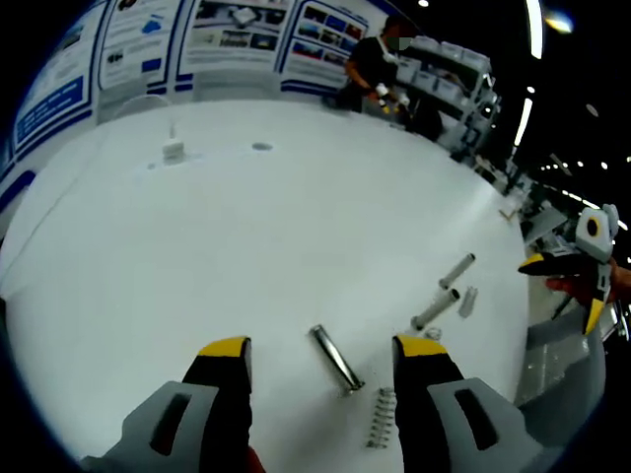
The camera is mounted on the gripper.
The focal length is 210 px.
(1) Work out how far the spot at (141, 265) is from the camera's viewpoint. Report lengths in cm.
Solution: 14.3 centimetres.
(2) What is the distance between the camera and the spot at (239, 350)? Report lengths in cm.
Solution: 8.4 centimetres.
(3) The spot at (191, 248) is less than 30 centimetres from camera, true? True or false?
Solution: True.
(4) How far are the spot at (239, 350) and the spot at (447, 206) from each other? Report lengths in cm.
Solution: 50.4 centimetres.
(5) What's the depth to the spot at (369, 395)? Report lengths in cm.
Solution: 12.5 centimetres.
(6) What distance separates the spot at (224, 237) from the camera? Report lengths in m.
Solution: 0.196 metres.
